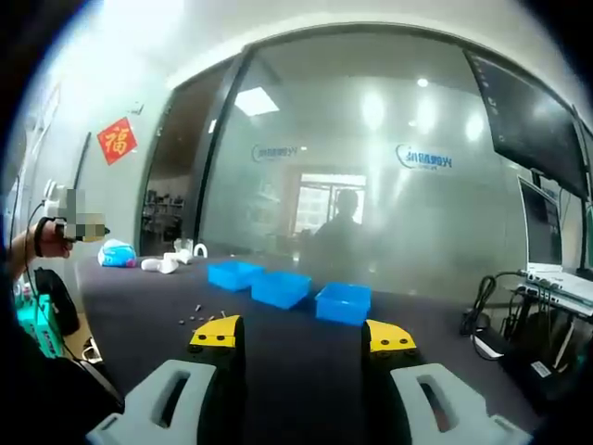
(1) Which is the more distant of the surface at (x=467, y=247) and the surface at (x=380, y=344)?
Solution: The surface at (x=467, y=247)
(2) So which is further, the surface at (x=376, y=115) or the surface at (x=386, y=311)?
Solution: The surface at (x=376, y=115)
(3) Check if the surface at (x=299, y=161) is closer to camera than the surface at (x=406, y=325).
Solution: No
(4) Report the depth value at the surface at (x=366, y=218).
Solution: 27.6 in
